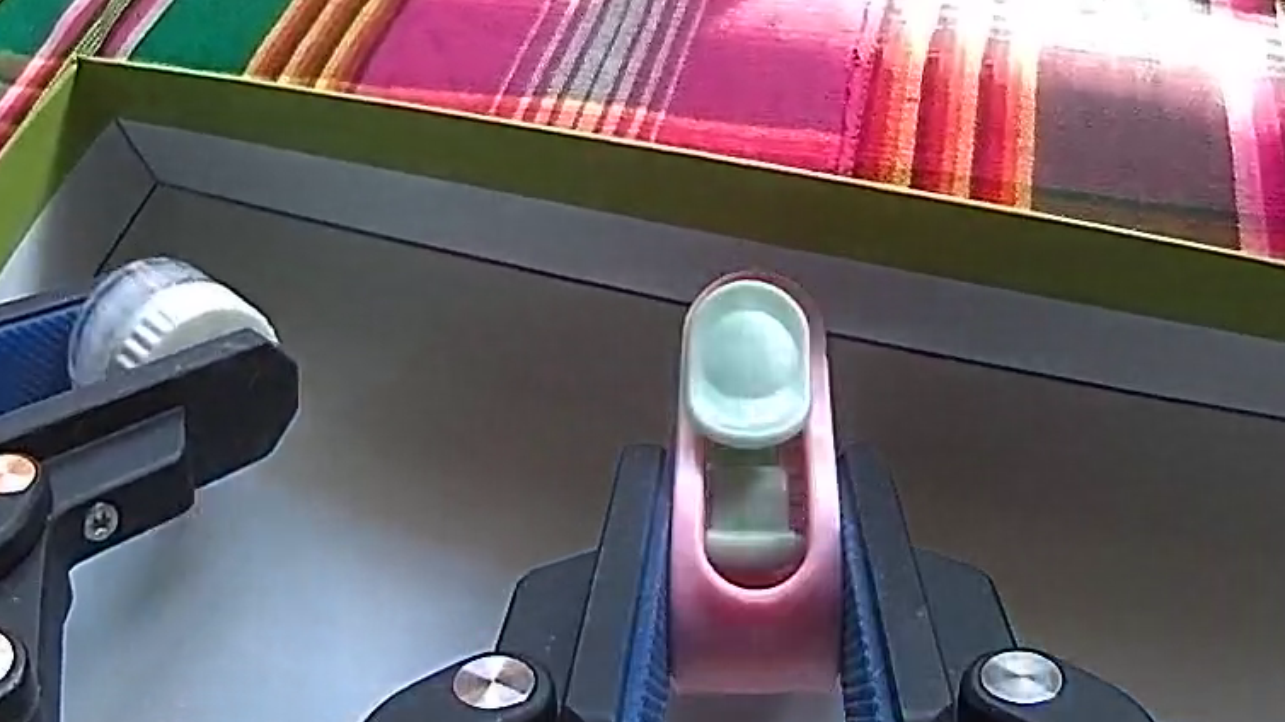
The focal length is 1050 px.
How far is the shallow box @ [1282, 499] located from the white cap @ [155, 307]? 159 mm
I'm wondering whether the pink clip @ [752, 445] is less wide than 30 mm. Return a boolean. true
